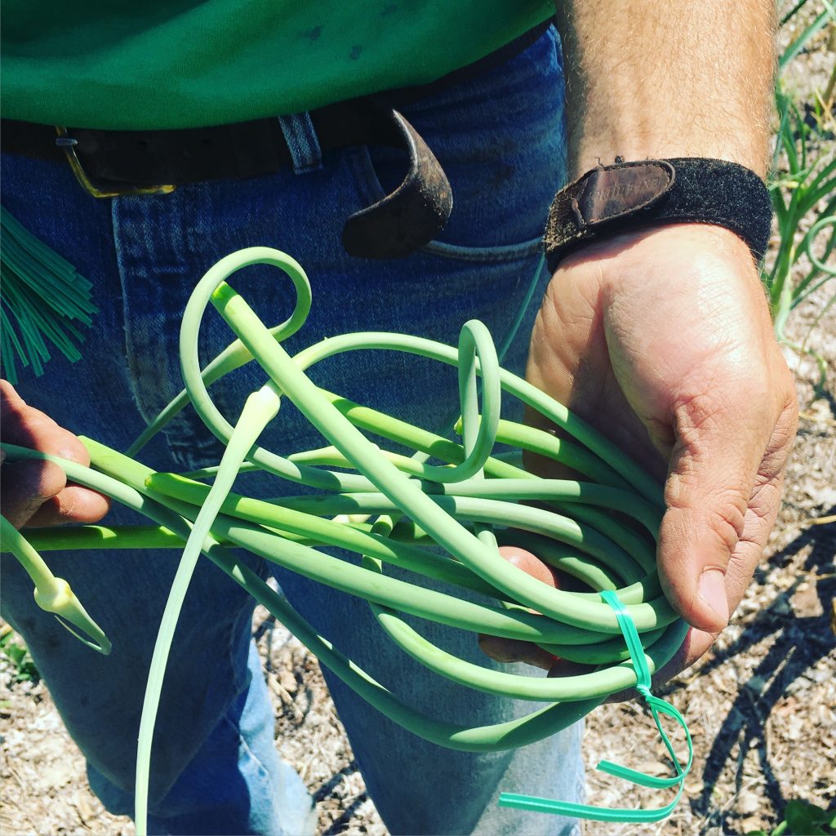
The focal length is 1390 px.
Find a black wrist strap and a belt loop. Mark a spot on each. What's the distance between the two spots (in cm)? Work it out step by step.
Black wrist strap: pixel (658, 202), depth ≈ 52.4 cm
Belt loop: pixel (302, 142), depth ≈ 55.5 cm
Offset in the image plane ≈ 14.0 cm
Depth offset = 55.5 - 52.4 = 3.1 cm
Distance = √(offset in the image plane² + depth offset²) = √(14.0² + 3.1²) = 14.3 cm
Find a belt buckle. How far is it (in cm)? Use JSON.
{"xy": [100, 187], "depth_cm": 55.8}
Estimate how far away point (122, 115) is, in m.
0.546
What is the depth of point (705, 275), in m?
0.510
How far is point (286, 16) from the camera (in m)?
0.547
